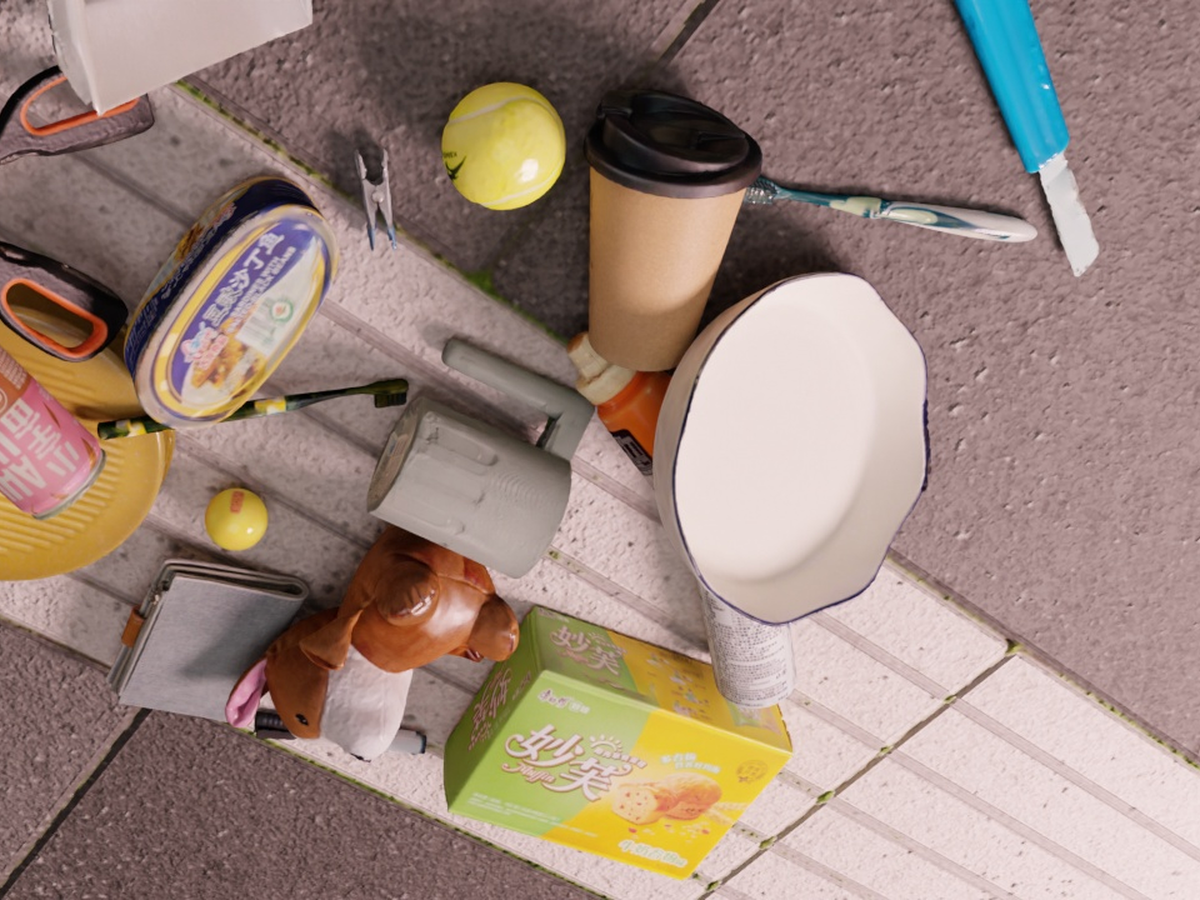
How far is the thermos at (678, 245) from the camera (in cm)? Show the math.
Opposite edges: (705, 104), (604, 360)
Actual size across the line of sight ≈ 15.0 cm
Size in pixels = √((705 − 604)² + (360 − 104)²) = 275 px
Focal length ≈ 1150 px
Depth = focal length × actual size ÷ size in pixels = 1150 × 15.0 ÷ 275 = 62.7 cm
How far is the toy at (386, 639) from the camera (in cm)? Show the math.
Opposite edges: (475, 561), (301, 739)
Actual size across the line of sight ≈ 16.7 cm
Size in pixels = √((475 − 301)² + (739 − 561)²) = 249 px
Depth = focal length × actual size ÷ size in pixels = 1150 × 16.7 ÷ 249 = 77.1 cm
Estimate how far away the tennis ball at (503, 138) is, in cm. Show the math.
Opposite edges: (503, 81), (503, 210)
Actual size across the line of sight ≈ 6.8 cm
Size in pixels = 210 − 81 = 129 px
Depth = focal length × actual size ÷ size in pixels = 1150 × 6.8 ÷ 129 = 60.6 cm
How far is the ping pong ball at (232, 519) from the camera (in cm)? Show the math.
Opposite edges: (203, 519), (268, 519)
Actual size across the line of sight ≈ 4.2 cm
Size in pixels = 268 − 203 = 65 px
Depth = focal length × actual size ÷ size in pixels = 1150 × 4.2 ÷ 65 = 74.3 cm
